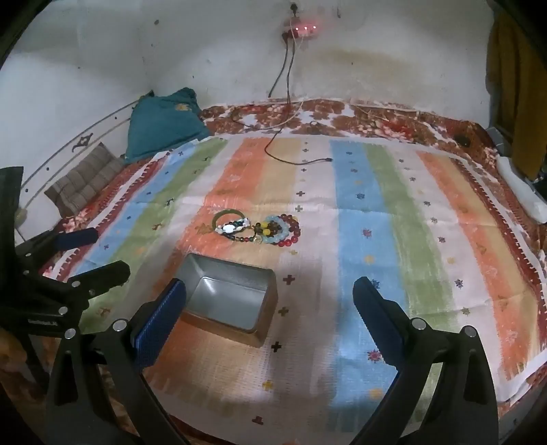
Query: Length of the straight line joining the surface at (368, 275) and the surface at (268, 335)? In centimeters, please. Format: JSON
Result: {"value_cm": 18.6}
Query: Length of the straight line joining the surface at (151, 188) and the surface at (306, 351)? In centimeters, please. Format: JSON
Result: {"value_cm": 62.3}
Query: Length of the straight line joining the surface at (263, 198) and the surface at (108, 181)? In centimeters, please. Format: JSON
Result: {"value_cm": 68.9}
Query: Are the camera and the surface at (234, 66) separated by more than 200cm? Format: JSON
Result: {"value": false}
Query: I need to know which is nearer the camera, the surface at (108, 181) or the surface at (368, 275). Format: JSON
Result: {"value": "surface at (368, 275)"}
